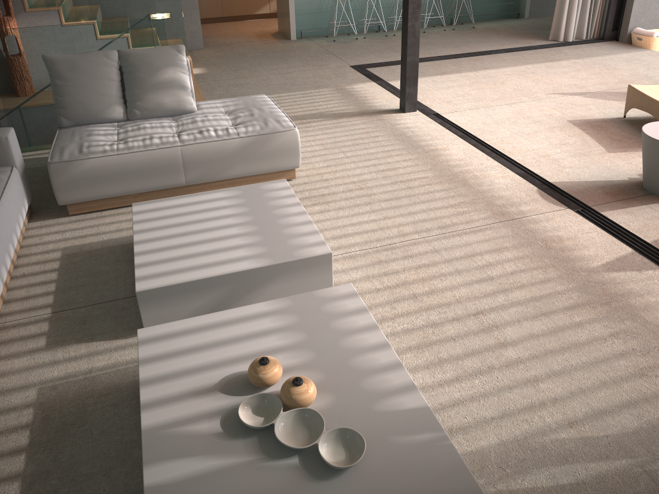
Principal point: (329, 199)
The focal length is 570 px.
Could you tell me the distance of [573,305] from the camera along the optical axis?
2694 mm

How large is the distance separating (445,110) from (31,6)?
4504 millimetres

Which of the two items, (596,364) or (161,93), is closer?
(596,364)

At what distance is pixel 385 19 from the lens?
8.95 metres

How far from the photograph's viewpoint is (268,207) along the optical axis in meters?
3.14

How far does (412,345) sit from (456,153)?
2.25 meters

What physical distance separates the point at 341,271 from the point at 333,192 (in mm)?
950

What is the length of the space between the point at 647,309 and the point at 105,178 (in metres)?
3.09

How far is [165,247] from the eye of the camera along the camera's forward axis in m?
2.79

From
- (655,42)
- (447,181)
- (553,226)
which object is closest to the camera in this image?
(553,226)

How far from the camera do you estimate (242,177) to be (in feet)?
12.8

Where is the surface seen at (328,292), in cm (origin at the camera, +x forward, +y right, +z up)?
(242, 0, -40)

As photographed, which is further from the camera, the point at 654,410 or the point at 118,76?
the point at 118,76

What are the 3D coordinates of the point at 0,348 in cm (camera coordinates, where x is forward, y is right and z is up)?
(253, -147, -67)

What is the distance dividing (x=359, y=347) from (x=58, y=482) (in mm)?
1119

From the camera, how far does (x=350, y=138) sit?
187 inches

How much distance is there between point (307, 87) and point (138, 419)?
14.8ft

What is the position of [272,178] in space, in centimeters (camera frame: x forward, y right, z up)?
(397, -40, 15)

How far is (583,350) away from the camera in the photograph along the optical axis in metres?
2.42

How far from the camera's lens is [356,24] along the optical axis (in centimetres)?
883

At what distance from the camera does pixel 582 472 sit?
1.90 m

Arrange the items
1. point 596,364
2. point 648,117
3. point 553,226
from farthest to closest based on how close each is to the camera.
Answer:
point 648,117 → point 553,226 → point 596,364
